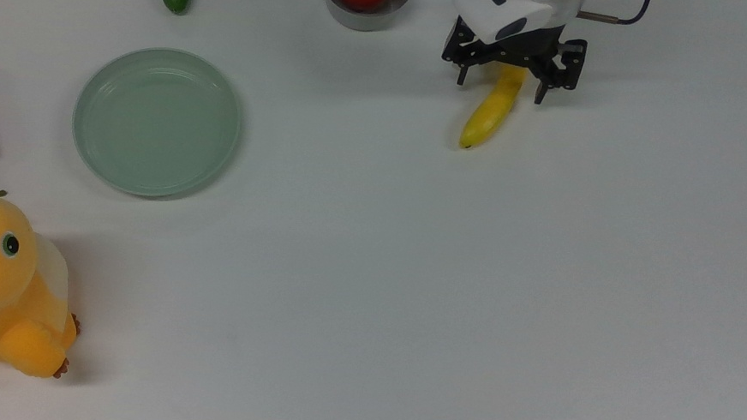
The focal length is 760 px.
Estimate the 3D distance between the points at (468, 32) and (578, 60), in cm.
12.1
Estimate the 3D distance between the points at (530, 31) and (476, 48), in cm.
11.0
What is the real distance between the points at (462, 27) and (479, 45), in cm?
4.4
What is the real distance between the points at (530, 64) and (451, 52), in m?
0.090
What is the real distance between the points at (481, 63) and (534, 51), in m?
0.080
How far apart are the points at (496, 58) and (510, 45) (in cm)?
5.3
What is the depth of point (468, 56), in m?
0.899
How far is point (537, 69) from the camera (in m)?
0.856
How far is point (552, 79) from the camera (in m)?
0.870
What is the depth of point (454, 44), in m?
0.872
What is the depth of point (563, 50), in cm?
83.4
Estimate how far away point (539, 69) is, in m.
0.853
